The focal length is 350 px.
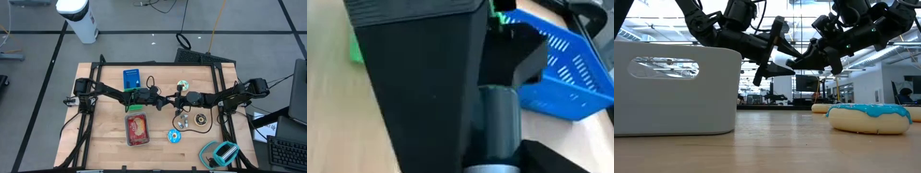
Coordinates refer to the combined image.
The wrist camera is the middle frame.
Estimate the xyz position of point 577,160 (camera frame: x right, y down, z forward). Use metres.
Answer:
(0.123, 0.078, 0.365)

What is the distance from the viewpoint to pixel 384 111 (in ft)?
0.249

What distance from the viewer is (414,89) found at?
0.247ft

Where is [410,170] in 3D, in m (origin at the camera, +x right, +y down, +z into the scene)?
(-0.011, 0.018, 0.075)

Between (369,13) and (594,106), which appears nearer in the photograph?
(369,13)

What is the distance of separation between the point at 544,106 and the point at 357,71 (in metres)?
0.197

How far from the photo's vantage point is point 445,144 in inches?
2.93

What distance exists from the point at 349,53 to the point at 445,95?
0.232 meters

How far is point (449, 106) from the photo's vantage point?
0.244ft

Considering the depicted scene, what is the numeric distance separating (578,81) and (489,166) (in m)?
0.368

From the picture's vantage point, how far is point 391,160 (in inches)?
9.60

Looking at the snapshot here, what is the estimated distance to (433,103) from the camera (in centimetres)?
7.5

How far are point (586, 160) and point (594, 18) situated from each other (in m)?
0.361

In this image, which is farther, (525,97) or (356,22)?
(525,97)

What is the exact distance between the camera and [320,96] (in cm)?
24.8

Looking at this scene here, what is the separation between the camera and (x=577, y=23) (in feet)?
2.016

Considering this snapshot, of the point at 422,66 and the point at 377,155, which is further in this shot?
the point at 377,155
